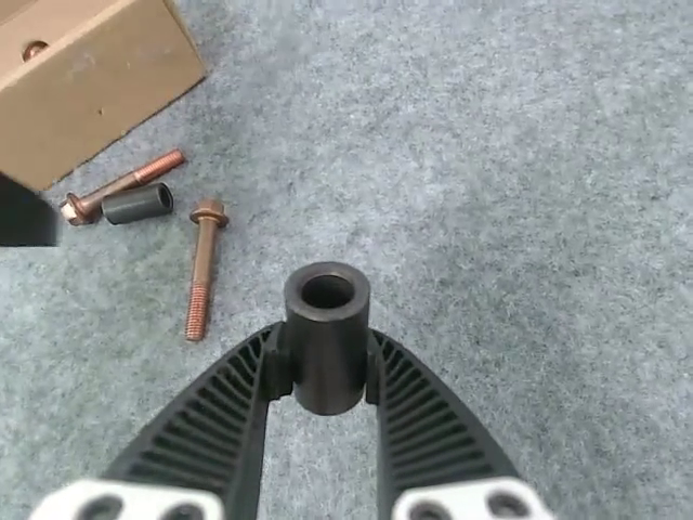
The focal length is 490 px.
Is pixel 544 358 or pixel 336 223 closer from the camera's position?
pixel 544 358

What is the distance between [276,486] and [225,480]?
0.15 meters

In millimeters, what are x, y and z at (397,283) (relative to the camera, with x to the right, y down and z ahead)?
(21, 11, 243)

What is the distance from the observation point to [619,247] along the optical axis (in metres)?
0.23

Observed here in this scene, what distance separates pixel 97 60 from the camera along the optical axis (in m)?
0.27

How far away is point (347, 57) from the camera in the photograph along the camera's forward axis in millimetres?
309

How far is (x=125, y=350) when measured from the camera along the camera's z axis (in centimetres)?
25.4

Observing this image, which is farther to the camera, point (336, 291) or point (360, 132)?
point (360, 132)

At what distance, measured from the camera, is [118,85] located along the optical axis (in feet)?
0.94

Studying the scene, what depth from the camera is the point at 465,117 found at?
275mm

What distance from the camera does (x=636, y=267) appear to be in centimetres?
22.7

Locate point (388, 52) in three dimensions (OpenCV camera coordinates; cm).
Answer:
(2.0, -12.9, 30.5)

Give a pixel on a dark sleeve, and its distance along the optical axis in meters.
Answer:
(327, 325), 0.096 meters

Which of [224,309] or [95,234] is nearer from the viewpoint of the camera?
[224,309]

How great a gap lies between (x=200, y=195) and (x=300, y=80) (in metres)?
0.10

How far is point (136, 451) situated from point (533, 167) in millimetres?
231

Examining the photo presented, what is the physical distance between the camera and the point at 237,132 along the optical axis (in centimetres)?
30.0

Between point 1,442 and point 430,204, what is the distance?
0.821ft
